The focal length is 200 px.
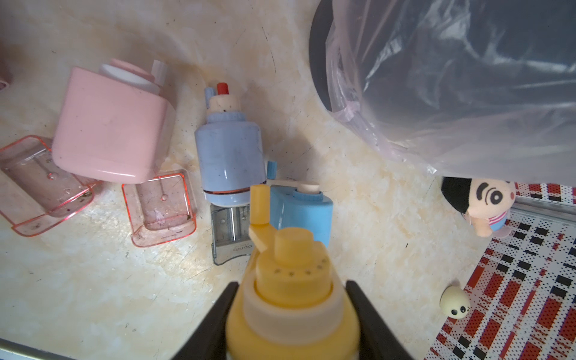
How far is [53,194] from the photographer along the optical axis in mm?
183

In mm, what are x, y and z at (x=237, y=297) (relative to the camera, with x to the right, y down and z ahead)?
(-20, 41, 74)

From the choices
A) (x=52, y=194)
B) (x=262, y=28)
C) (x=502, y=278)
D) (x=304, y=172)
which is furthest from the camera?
(x=502, y=278)

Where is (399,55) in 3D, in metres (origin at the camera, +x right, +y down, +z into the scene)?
(0.049, -0.051, 0.091)

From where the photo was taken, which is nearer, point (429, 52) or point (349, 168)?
point (429, 52)

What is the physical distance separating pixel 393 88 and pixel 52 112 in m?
0.269

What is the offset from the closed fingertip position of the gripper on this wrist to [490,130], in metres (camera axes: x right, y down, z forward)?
(0.096, -0.072, 0.002)

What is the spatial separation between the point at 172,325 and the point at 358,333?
0.277 metres

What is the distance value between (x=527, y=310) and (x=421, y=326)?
0.960 ft

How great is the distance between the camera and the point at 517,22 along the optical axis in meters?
0.070

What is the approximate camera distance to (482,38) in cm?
7.6

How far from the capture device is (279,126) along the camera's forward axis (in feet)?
0.865

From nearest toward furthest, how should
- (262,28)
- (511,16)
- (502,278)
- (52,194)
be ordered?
(511,16)
(52,194)
(262,28)
(502,278)

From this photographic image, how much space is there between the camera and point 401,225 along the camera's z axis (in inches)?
15.74

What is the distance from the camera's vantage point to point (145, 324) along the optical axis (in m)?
0.234

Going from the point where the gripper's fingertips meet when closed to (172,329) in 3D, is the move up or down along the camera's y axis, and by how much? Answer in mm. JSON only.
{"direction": "down", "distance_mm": 123}

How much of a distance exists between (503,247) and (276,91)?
2.704 ft

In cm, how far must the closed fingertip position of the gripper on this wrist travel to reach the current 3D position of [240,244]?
17.8

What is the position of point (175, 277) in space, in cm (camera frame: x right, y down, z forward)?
(-13.6, 11.0, 24.0)

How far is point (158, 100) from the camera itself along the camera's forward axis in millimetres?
144

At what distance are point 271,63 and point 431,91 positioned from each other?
20.1 centimetres

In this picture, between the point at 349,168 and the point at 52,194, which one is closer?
the point at 52,194

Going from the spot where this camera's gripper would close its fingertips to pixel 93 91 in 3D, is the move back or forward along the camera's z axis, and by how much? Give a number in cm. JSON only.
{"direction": "forward", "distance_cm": 3.2}

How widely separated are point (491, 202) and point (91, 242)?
1.925ft

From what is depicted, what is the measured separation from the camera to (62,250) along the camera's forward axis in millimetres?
193

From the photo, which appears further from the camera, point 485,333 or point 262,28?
point 485,333

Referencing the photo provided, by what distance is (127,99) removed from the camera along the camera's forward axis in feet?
0.442
